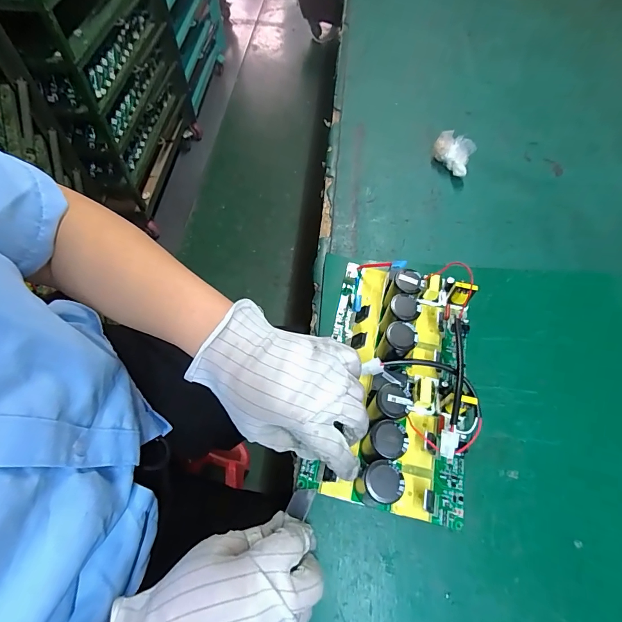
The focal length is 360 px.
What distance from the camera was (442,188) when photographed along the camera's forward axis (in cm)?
50.7

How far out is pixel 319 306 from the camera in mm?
408

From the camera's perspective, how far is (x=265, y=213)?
1.47 meters

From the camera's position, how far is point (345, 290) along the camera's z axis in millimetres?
410

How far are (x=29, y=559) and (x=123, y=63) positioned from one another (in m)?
1.35

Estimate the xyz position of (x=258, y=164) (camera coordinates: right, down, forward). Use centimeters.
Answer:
(-24.2, -67.2, 167.0)

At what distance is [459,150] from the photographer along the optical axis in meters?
0.51

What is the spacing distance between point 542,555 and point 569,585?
0.02 meters

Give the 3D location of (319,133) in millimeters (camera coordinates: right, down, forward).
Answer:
(38, -834, 1708)

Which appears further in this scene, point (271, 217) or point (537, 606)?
point (271, 217)

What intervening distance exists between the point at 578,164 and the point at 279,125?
5.178 feet

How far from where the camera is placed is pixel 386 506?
302mm

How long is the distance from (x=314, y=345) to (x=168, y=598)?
18.7cm

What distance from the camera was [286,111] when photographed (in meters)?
1.87

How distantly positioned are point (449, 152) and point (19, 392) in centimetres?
54.5

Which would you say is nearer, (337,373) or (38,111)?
(337,373)

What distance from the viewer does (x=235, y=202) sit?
152.0 cm

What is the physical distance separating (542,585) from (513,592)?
2.4 centimetres

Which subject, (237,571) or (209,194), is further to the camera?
(209,194)

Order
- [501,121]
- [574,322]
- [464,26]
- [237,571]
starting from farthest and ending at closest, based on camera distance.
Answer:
1. [464,26]
2. [501,121]
3. [574,322]
4. [237,571]

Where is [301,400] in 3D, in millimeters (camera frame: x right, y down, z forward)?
(-7, 64, 261)

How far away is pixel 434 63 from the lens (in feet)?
2.61

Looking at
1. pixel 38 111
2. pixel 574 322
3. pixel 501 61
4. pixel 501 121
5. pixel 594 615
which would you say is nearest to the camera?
pixel 594 615
